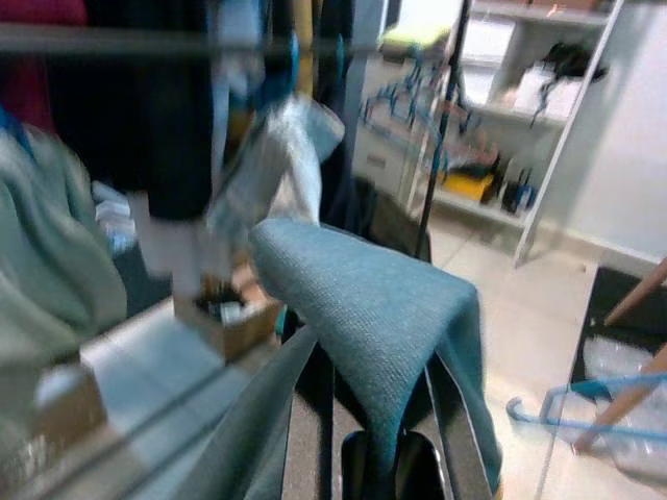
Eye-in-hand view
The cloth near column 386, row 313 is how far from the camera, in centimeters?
~7.8 cm.

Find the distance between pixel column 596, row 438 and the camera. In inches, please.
~44.4 in.

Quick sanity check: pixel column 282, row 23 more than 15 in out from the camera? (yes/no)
Yes.

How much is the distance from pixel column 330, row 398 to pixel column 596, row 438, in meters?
~1.353 m.

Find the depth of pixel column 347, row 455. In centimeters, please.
~6.7 cm.

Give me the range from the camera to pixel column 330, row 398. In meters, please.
~0.072 m.

